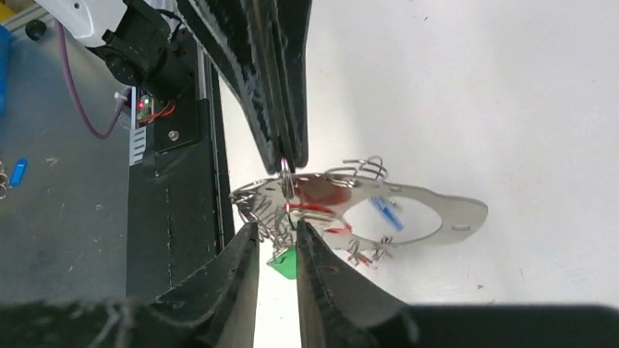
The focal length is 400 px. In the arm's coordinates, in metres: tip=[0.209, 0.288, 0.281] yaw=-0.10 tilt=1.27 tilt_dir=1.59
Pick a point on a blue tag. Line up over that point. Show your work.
Blue tag: pixel (384, 210)
Where the gripper would land: (379, 295)
Gap right in the picture ≈ 0.014 m
Gap up in the picture ≈ 0.084 m
Picture right, in the arm's axes = (cos(yaw), sin(yaw)) = (cos(-0.10), sin(-0.10)) = (0.995, -0.100)
Picture up, in the arm's axes = (-sin(yaw), cos(yaw)) = (0.100, 0.995)
Move = gap right × picture right + gap up × picture up = 0.014 × (0.995, -0.100) + 0.084 × (0.100, 0.995) = (0.022, 0.082) m
Target = tip + move = (0.209, 0.288) + (0.022, 0.082) = (0.231, 0.370) m
Distance to move = √(0.022² + 0.082²) = 0.085 m
Lined up to begin with (within 0.02 m)? 0.085 ≥ 0.02, so no
